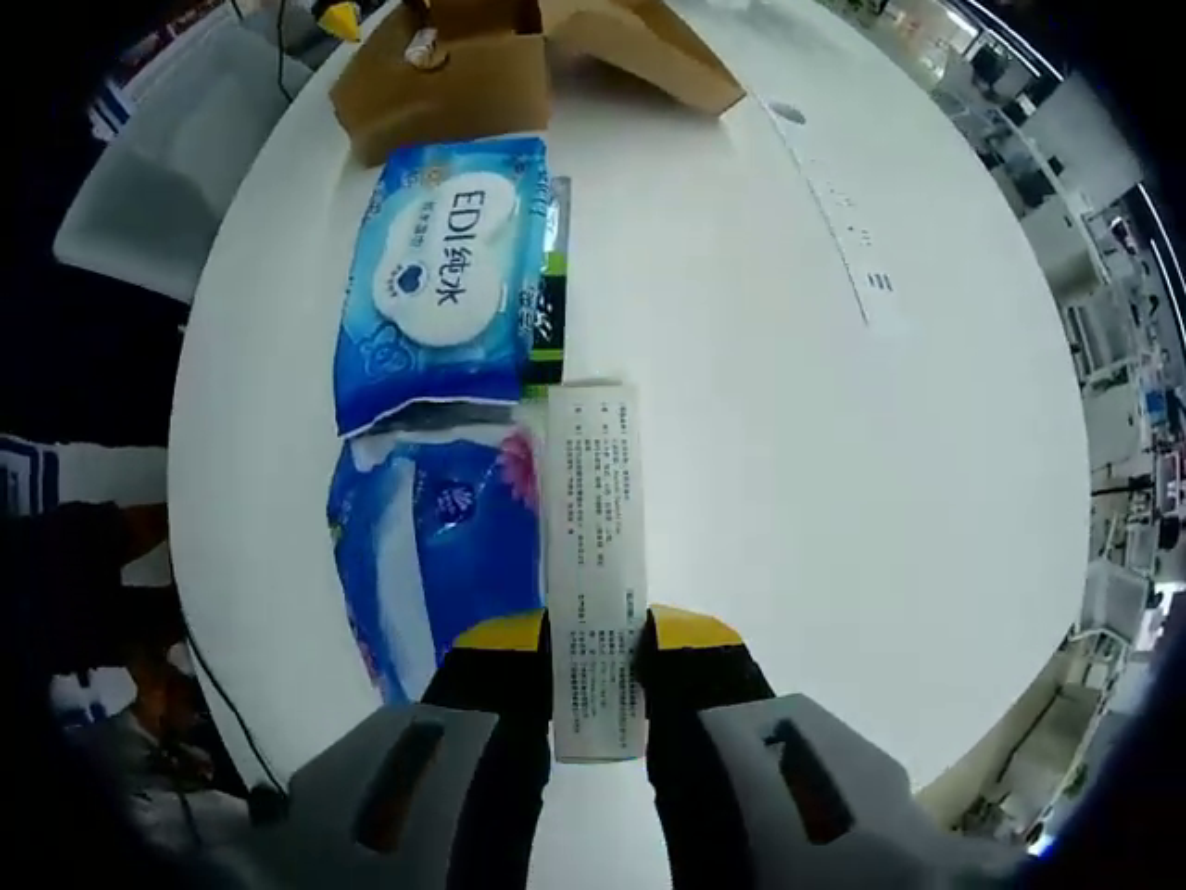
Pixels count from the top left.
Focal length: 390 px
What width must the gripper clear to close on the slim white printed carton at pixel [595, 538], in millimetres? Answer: Around 28 millimetres across.
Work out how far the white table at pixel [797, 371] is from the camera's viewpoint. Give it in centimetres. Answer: The depth is 20.6 centimetres.
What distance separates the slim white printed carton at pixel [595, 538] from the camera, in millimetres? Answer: That's 106 millimetres.
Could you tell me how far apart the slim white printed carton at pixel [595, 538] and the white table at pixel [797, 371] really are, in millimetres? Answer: About 169 millimetres apart.
